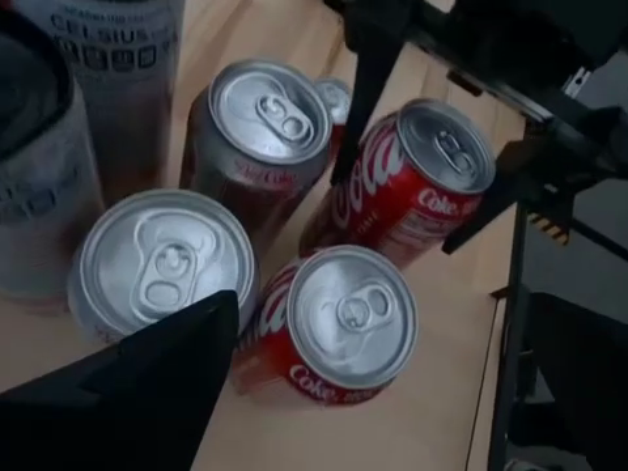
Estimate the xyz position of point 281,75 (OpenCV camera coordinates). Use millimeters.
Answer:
(-14, -72, 193)

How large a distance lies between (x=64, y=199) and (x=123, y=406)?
0.314 feet

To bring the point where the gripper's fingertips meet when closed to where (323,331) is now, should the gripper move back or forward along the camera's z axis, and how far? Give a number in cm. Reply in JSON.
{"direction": "forward", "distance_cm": 4.6}

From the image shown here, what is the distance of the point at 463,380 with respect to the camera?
30.2 cm

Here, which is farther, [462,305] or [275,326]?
[462,305]

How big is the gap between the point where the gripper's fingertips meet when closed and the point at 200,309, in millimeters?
46

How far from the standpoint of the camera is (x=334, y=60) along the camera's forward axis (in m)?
0.59

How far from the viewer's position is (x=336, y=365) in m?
0.15

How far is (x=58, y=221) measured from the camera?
5.66 inches

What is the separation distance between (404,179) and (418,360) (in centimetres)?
16.4

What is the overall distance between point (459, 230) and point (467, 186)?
0.04m

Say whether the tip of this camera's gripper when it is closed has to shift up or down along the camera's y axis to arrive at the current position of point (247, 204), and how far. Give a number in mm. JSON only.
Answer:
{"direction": "up", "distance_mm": 33}

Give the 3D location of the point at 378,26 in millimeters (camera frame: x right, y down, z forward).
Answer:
(28, -88, 177)

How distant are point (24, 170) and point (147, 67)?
0.07 m

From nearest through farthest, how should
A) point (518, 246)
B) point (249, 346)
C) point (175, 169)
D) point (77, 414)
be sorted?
point (77, 414) < point (249, 346) < point (175, 169) < point (518, 246)

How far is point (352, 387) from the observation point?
150mm

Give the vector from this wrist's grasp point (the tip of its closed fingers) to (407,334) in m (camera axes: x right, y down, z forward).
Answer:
(0.018, 0.019, 0.056)

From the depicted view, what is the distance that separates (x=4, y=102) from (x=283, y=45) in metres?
0.50

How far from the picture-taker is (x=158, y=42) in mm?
158

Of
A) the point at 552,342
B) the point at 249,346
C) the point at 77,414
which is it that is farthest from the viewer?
the point at 249,346

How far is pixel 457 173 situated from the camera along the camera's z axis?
0.608 feet

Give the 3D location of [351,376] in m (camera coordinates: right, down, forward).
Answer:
(0.014, 0.050, 0.151)

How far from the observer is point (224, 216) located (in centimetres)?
15.9

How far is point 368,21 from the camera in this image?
0.18m

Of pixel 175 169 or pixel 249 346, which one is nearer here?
pixel 249 346

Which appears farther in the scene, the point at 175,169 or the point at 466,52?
the point at 175,169

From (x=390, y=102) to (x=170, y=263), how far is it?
0.51m
